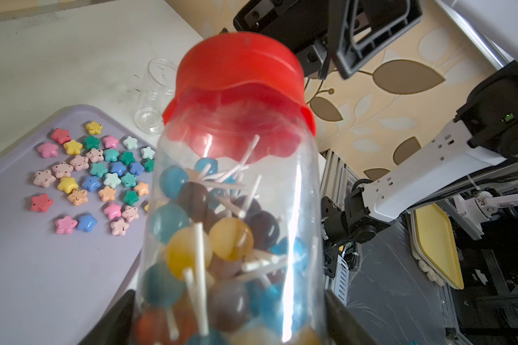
distance from fingertips to the lilac tray located at column 9, row 288?
[a] 557 mm
[b] 1028 mm
[c] 1898 mm
[d] 302 mm
-> d
